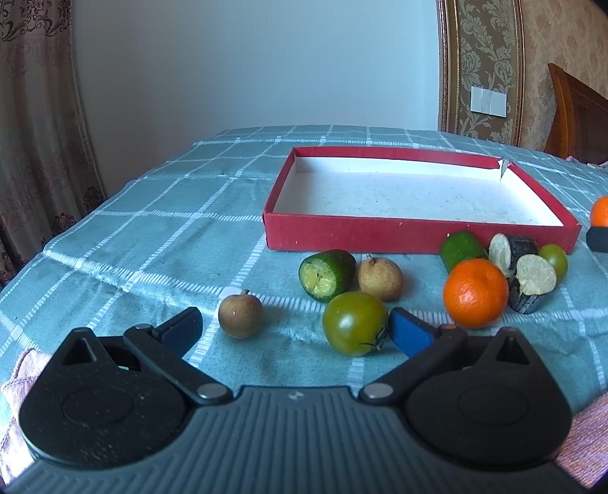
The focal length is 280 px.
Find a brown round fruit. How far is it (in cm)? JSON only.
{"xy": [239, 312], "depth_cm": 14.8}
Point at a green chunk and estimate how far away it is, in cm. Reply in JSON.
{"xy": [326, 273], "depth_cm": 17.1}
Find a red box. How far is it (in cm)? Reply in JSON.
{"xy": [353, 199], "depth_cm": 29.3}
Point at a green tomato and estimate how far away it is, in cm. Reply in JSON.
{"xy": [355, 316], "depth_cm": 13.2}
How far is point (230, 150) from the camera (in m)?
0.506
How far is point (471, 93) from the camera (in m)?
0.707
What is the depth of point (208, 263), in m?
0.222
